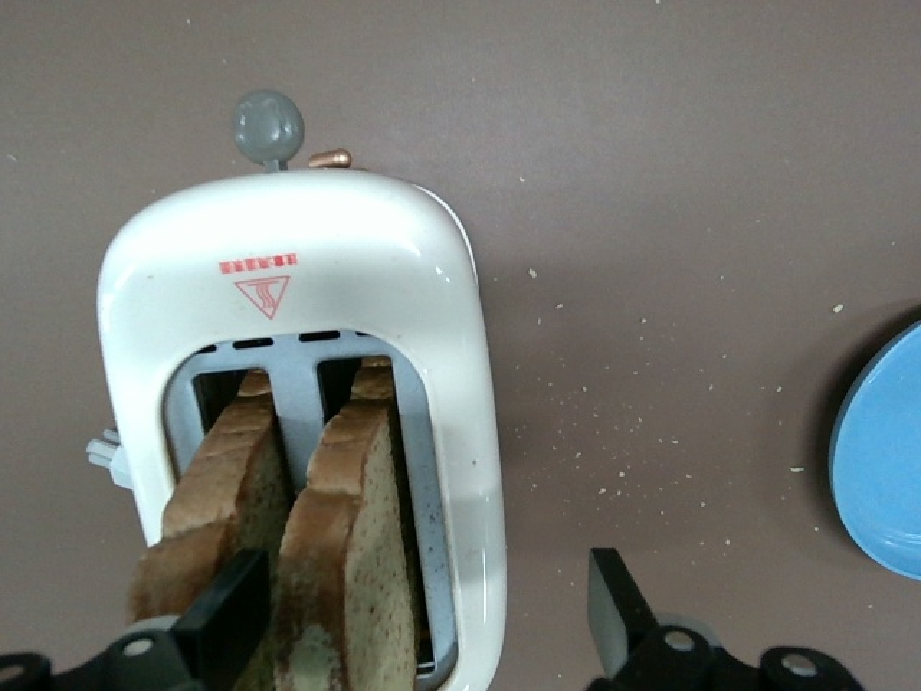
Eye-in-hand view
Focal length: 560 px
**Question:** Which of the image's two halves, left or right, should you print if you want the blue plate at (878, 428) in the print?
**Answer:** right

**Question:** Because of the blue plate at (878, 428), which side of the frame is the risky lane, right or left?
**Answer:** right

